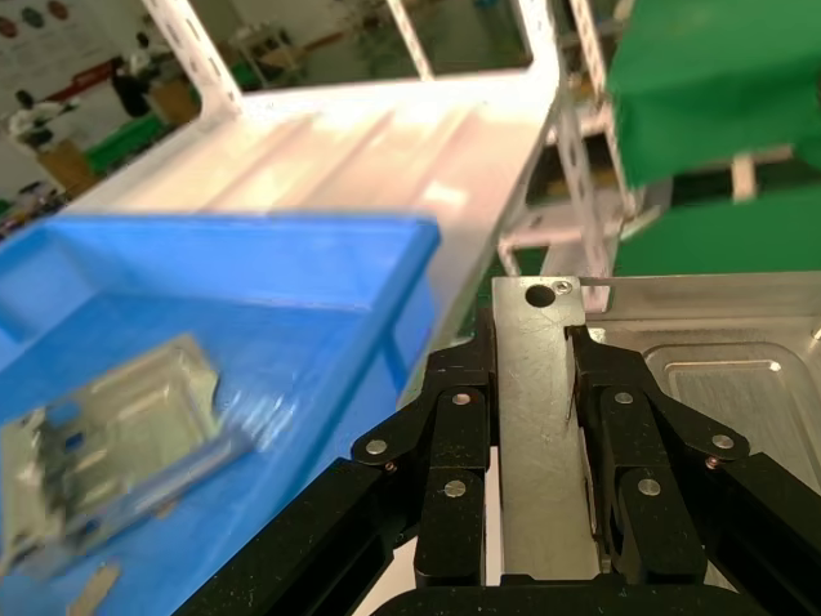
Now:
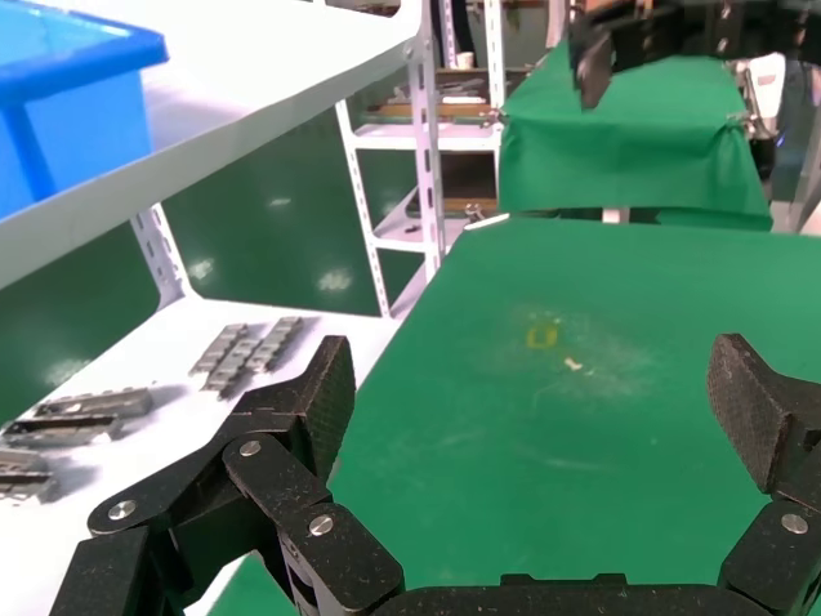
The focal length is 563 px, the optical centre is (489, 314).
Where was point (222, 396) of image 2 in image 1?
hidden
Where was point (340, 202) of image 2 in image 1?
hidden
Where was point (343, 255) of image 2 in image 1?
hidden
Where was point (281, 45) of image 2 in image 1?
[446, 127]
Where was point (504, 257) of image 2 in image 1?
[672, 256]
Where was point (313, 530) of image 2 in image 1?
on the gripper
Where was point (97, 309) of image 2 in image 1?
hidden
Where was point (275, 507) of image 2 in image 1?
on the gripper
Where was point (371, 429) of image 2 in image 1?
hidden
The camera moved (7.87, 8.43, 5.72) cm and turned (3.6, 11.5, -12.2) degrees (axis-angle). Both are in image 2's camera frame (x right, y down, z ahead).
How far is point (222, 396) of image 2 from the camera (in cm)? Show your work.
Match in image 1: hidden, so can't triangulate
Depth by eye ≈ 70.7 cm
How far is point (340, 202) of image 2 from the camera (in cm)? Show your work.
Match in image 1: hidden, so can't triangulate
Depth by eye ≈ 291.3 cm
